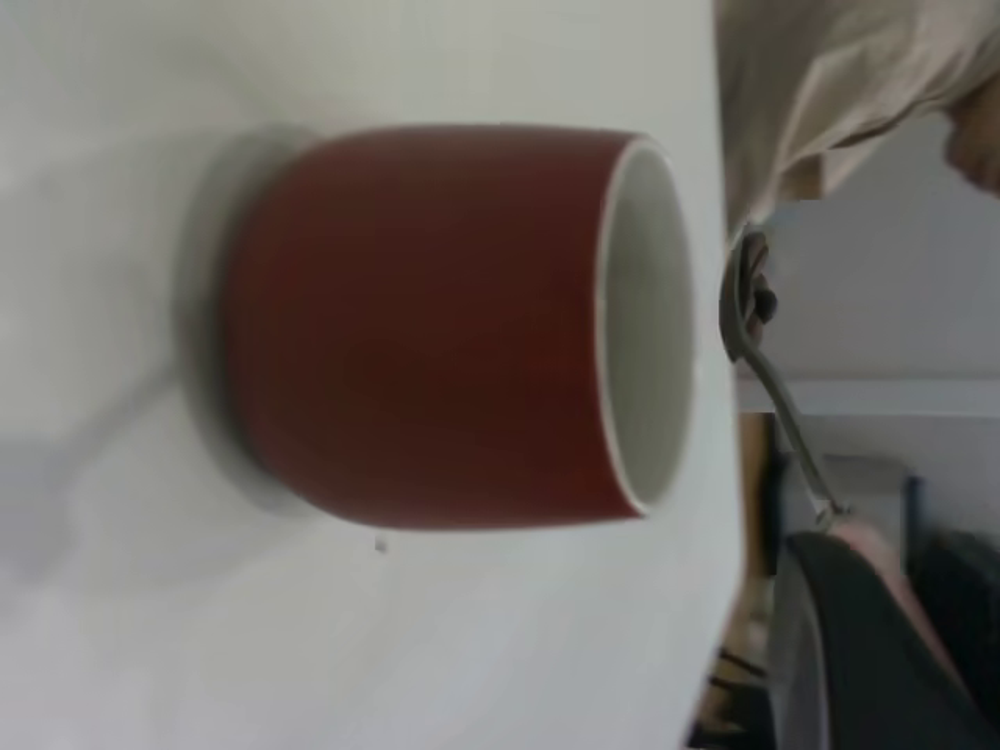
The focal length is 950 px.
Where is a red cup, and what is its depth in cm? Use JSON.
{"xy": [438, 328], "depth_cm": 18.7}
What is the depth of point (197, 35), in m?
0.212
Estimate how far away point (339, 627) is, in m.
0.266
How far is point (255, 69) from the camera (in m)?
0.230
